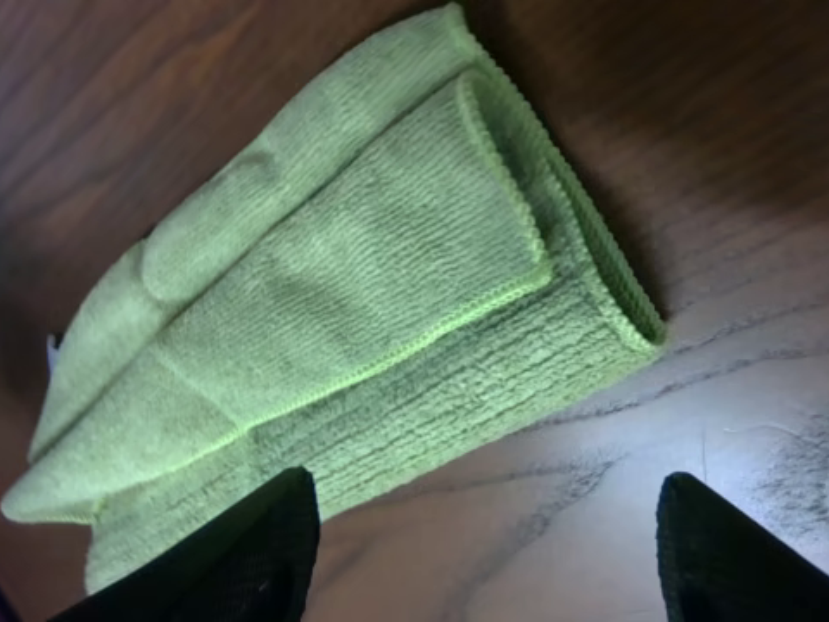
In the wrist image, what vertical offset does the lime-green cloth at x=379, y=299 have from the end effector's pointing axis?
up by 0.7 cm
The lime-green cloth, left or right of the fingertips, and how much?
A: left by 3.0 cm
B: right by 3.0 cm
A
How far forward until the jaws are level with the lime-green cloth?
A: 15.5 cm
B: 7.5 cm
C: 3.6 cm
D: 32.2 cm
B
